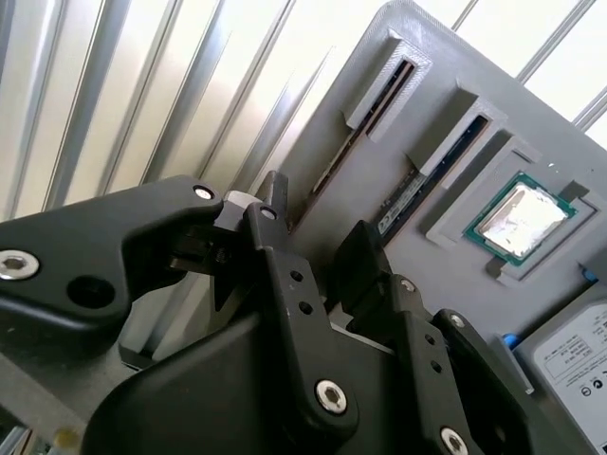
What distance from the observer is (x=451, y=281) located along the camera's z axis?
0.203 metres

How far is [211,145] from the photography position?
0.585 ft

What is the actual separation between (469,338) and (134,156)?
0.541ft

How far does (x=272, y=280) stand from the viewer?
8.4 centimetres

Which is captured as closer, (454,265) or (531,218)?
(531,218)

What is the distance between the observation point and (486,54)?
6.14 inches

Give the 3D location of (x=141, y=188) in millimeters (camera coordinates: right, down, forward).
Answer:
(-40, -10, 94)

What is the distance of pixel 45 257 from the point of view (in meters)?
0.061

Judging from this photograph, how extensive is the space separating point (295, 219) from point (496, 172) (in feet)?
0.307

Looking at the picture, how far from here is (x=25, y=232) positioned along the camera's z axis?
6.4cm

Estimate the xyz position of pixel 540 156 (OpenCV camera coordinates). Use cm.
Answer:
(10.3, -3.0, 16.0)

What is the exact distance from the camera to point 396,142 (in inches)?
6.61

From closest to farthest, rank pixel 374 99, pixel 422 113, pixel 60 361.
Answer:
pixel 60 361 → pixel 374 99 → pixel 422 113

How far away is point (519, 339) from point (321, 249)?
133mm

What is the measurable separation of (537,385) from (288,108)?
0.630 ft

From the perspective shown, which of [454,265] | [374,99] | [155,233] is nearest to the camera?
[155,233]

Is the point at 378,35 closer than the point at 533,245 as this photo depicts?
Yes

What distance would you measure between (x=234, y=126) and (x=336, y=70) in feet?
0.171

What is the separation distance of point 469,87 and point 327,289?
11.4 cm

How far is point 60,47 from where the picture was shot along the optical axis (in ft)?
0.527

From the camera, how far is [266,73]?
0.162 meters

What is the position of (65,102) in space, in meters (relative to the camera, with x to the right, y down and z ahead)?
(-0.109, -0.057, 0.171)

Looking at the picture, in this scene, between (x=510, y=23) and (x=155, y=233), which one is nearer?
(x=155, y=233)
